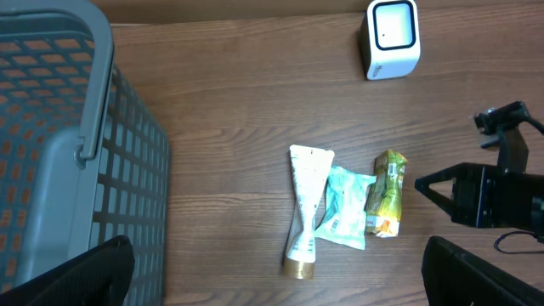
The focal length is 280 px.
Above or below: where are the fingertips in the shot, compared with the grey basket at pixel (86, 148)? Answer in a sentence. The fingertips appear below the grey basket at pixel (86, 148) in the shot.
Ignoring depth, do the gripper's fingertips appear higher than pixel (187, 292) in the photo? Yes.
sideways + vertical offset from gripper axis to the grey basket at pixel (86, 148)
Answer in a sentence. Shift 155 millimeters to the left and 24 millimeters down.
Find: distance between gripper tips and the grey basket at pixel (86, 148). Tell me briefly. 207 millimeters.
